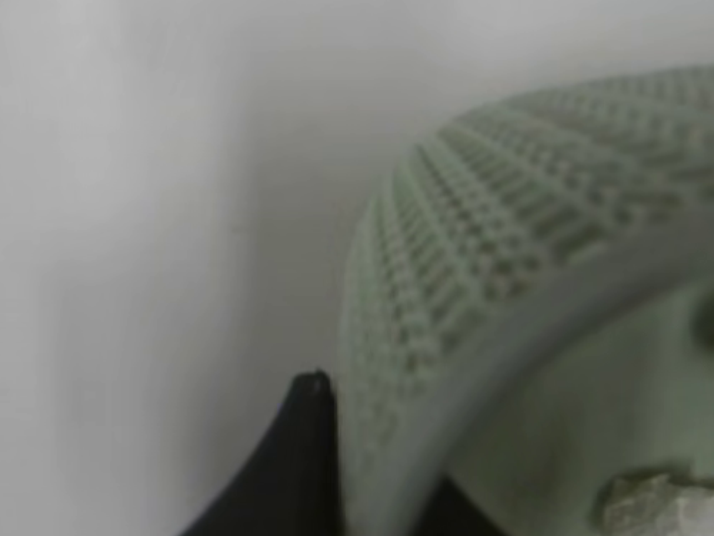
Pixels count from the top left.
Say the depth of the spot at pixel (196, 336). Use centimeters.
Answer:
17.5 cm.
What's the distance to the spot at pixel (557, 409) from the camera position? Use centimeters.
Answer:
15.7 cm.
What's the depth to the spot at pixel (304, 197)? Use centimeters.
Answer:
16.8 cm.
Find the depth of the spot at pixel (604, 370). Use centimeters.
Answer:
15.5 cm.
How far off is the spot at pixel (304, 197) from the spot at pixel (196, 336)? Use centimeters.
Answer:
4.5 cm.
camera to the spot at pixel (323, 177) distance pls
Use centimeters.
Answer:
16.7 cm.
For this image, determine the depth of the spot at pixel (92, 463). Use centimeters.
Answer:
18.2 cm.
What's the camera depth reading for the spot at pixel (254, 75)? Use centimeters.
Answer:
15.9 cm.
